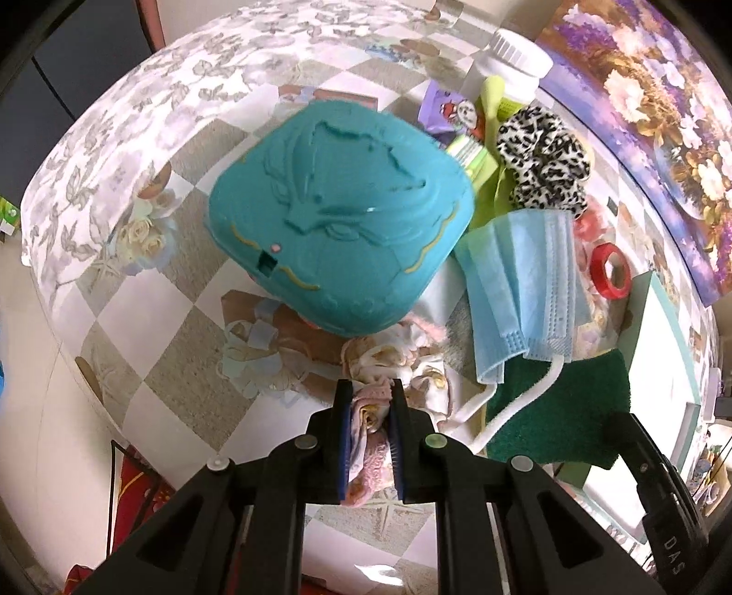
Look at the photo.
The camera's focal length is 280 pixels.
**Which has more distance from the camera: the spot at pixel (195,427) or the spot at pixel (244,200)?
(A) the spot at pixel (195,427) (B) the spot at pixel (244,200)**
A

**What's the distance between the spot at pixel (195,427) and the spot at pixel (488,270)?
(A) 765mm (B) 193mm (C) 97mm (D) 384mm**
B

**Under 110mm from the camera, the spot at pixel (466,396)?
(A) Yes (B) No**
B

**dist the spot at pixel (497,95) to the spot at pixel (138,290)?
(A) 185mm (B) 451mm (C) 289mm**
C

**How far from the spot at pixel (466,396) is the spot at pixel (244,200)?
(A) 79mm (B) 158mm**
B

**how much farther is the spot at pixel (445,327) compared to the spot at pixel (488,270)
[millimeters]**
22mm.

